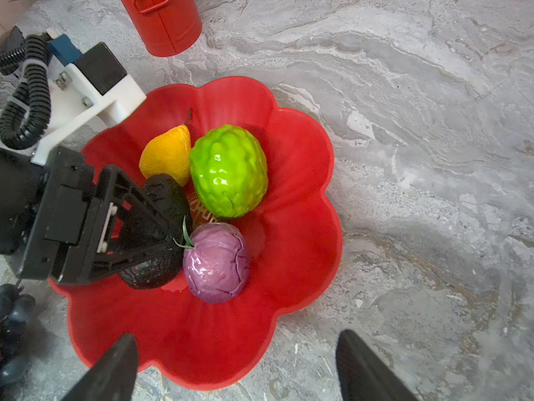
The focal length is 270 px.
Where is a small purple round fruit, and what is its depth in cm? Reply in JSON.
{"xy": [216, 264], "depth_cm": 19.1}
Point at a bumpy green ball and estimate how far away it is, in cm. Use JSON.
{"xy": [229, 164], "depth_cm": 20.3}
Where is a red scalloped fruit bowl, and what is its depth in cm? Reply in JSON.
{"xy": [205, 344], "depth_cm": 19.4}
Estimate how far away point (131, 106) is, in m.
0.200
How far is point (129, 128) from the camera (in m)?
0.282
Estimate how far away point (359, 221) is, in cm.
23.3
